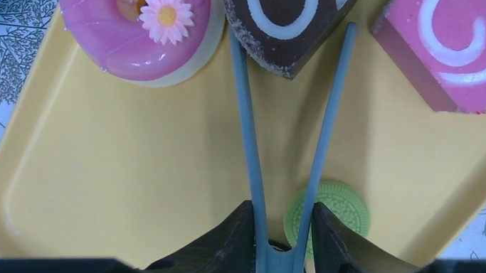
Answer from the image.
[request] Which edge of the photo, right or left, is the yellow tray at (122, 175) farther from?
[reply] right
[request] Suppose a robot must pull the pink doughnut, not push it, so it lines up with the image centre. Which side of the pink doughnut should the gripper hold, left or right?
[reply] right
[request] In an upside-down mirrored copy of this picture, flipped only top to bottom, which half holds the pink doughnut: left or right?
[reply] left
